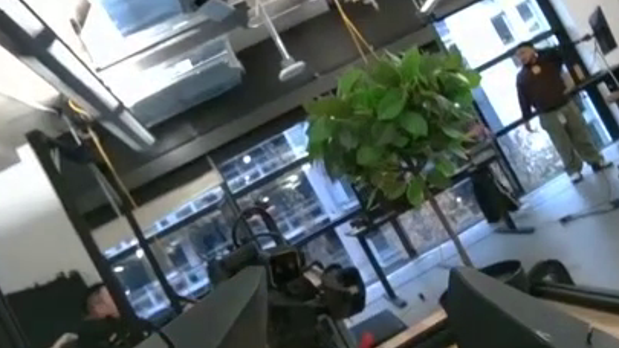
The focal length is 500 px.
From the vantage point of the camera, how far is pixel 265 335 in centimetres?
9.9

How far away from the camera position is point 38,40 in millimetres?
2177

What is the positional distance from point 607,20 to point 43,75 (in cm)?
425.8

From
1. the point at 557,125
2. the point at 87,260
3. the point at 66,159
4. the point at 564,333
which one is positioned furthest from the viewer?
the point at 557,125

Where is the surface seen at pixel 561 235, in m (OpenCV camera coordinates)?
(2.098, 0.515, 4.035)

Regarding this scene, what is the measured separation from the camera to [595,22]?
4.166m

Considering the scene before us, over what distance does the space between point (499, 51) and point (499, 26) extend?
25.6 cm

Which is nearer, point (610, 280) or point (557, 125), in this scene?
point (610, 280)

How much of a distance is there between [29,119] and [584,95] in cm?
450.9

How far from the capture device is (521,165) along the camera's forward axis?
4.757 m

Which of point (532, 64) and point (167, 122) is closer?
point (532, 64)

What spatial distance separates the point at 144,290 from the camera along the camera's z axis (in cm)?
440.2

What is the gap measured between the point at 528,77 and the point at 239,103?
265.9 centimetres

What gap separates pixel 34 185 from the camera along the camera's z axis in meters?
3.569

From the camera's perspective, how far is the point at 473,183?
4.825m

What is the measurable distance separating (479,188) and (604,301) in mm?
4293

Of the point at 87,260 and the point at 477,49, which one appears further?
the point at 477,49

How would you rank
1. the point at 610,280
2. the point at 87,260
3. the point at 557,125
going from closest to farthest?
the point at 610,280
the point at 87,260
the point at 557,125

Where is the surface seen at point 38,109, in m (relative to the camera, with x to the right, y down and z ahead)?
(-2.042, -0.486, 3.826)

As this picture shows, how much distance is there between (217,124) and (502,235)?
10.088 feet

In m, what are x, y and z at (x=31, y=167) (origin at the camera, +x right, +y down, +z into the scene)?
(-1.996, -0.045, 3.614)

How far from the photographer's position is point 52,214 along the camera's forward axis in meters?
3.536

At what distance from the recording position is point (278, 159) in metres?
4.834
